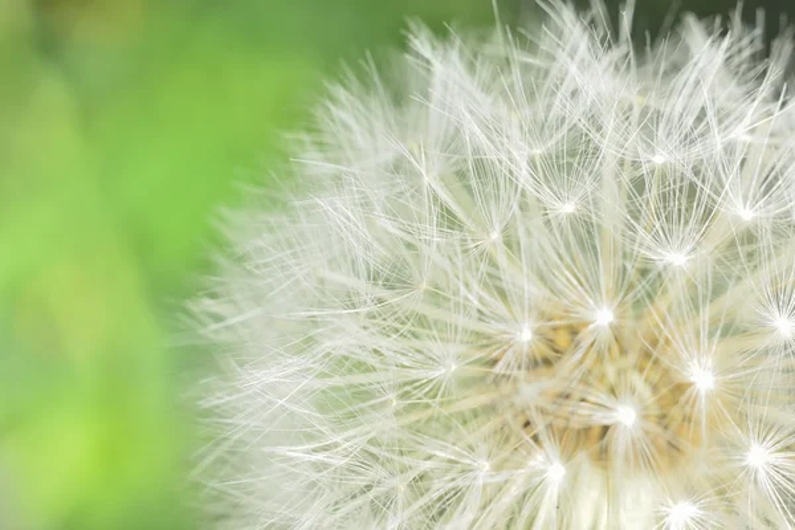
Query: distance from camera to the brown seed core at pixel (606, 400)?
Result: 77 millimetres
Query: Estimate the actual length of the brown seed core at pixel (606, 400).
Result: 12 millimetres
